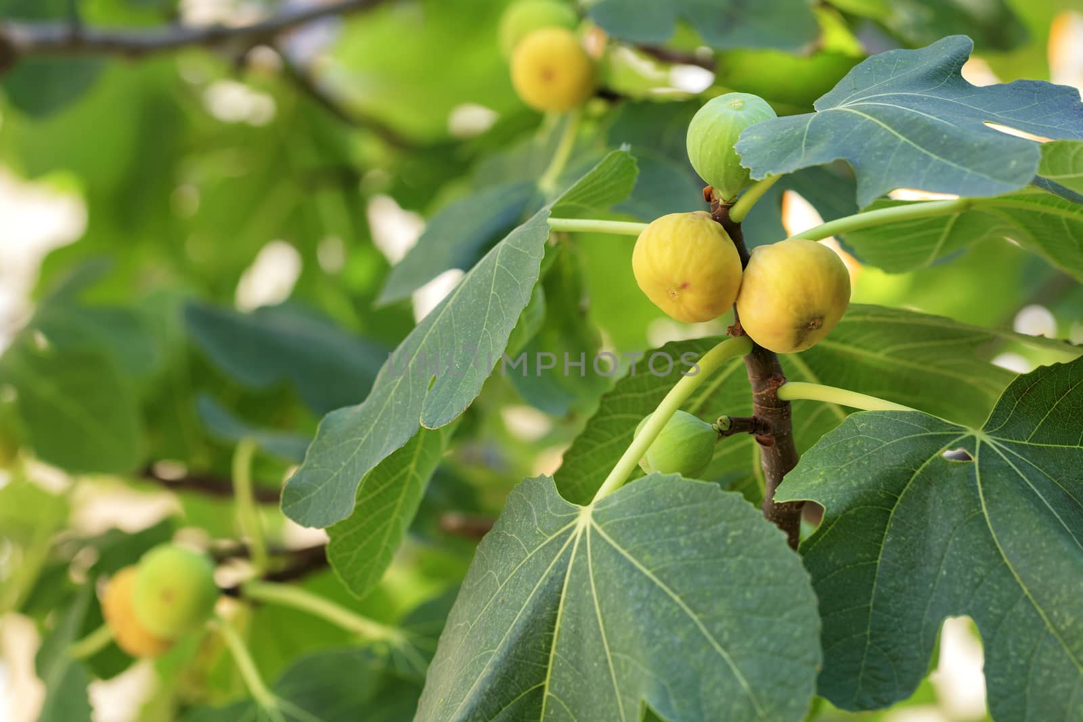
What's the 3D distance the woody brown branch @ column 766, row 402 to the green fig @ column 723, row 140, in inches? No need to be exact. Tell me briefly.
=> Approximately 4 in.
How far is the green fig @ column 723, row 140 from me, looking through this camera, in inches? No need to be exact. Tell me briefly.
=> The depth is 19 in.
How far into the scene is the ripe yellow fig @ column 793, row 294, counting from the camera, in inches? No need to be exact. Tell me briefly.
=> Depth: 19 in.
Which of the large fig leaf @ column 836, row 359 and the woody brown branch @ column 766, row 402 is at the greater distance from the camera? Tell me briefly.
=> It's the large fig leaf.
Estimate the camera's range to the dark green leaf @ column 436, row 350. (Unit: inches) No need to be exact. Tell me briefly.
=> Close to 21 in.
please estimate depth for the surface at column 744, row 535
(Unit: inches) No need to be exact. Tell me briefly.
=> It's about 18 in away.
